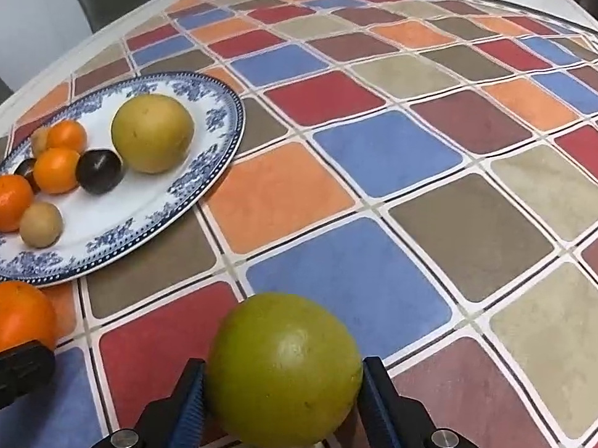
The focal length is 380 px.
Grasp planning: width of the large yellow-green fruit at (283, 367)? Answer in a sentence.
The span of the large yellow-green fruit at (283, 367) from edge to edge is 4.3cm.
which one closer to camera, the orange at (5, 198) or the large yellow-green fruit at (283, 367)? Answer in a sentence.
In this photo, of the orange at (5, 198) and the large yellow-green fruit at (283, 367), the one closer to the camera is the large yellow-green fruit.
